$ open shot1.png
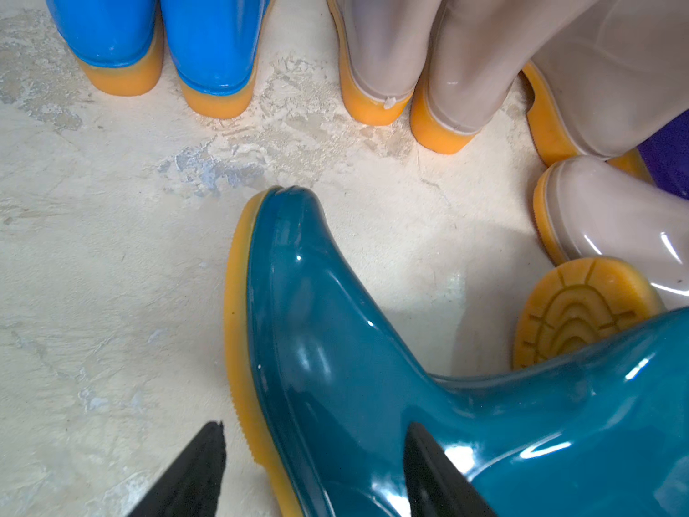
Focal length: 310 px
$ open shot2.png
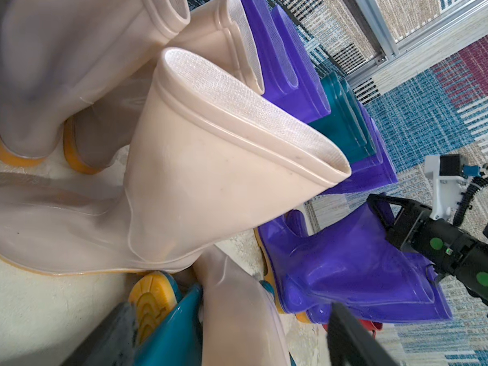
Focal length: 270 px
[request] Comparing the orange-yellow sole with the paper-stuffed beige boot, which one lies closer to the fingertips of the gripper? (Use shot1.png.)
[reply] The orange-yellow sole.
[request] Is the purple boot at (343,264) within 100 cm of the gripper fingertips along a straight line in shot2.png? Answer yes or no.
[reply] Yes.
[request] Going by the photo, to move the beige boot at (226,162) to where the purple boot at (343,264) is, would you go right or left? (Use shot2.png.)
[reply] Right.
